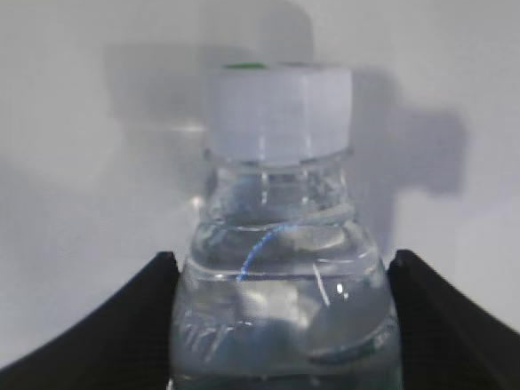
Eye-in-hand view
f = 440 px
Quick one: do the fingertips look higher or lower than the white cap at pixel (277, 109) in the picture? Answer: lower
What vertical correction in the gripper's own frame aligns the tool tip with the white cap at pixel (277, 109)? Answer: 1.6in up
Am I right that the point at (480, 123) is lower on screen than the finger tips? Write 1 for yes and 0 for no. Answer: 0
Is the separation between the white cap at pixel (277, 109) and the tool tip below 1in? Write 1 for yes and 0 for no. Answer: 0
